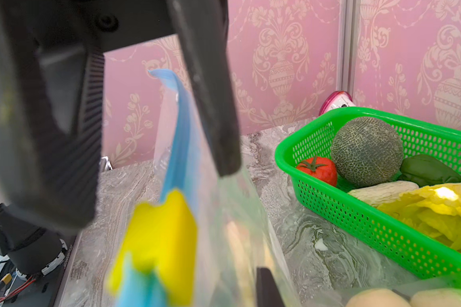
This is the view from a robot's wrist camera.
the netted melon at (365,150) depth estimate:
44.2 centimeters
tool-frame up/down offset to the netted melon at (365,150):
13.4 centimeters down
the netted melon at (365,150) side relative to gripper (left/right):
right
